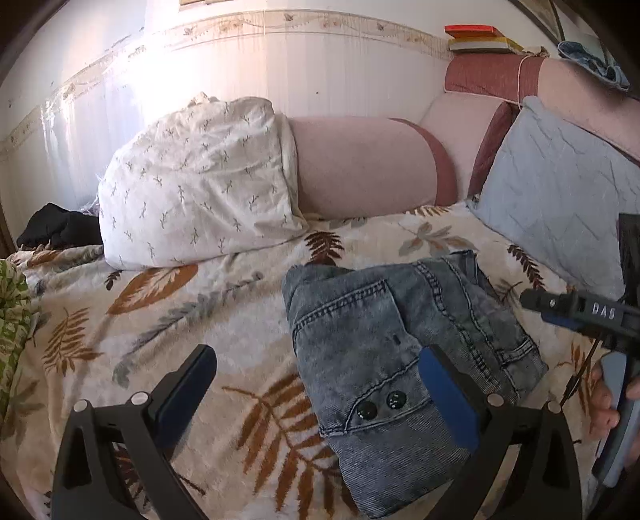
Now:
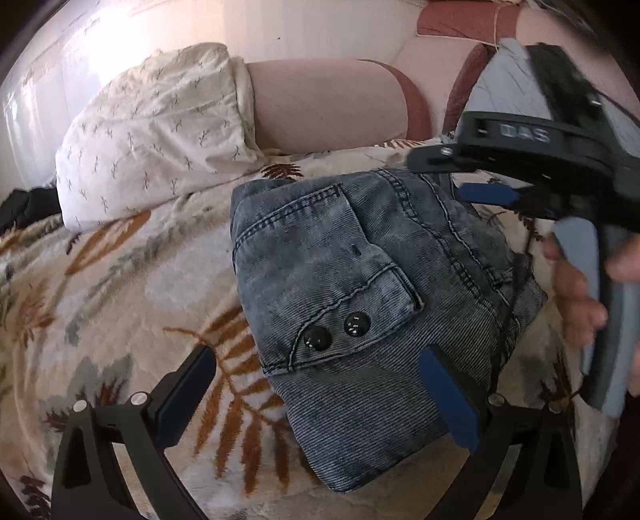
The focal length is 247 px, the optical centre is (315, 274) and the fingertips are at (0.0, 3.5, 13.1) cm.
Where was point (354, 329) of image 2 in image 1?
[394, 403]
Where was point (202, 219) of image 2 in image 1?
[254, 287]
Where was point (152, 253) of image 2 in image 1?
[206, 313]
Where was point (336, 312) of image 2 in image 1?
[381, 390]
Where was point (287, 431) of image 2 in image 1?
[333, 476]
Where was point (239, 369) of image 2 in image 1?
[294, 428]
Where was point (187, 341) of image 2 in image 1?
[246, 401]
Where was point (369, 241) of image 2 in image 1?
[407, 331]
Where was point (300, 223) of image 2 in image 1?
[353, 314]
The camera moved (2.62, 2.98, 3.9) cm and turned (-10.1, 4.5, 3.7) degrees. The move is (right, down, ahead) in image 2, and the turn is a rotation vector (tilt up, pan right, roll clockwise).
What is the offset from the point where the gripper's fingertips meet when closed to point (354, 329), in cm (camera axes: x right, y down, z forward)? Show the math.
Match in image 1: (394, 403)
Lens distortion: too large to triangulate
Depth by eye ≈ 12.1 cm
Right of the camera = (x - centre x) × depth / focal length = (354 - 315) × 12.1 / 247 = 1.9 cm
Down from the camera = (y - centre y) × depth / focal length = (329 - 274) × 12.1 / 247 = 2.7 cm
Offset = (right, down, depth) - fingertips = (1.9, 2.7, 12.1) - (0.0, 3.5, 13.1) = (1.9, -0.8, -1.0) cm
Between the fingers? yes
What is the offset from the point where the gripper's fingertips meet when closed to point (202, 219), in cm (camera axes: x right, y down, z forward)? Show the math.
Match in image 1: (254, 287)
Lens distortion: too large to triangulate
Depth by eye ≈ 24.1 cm
Right of the camera ≈ -12.2 cm
Down from the camera ≈ -6.0 cm
Offset = (right, down, depth) - fingertips = (-12.2, -6.0, 24.1) - (0.0, 3.5, 13.1) = (-12.2, -9.5, 11.0) cm
Between the fingers? no
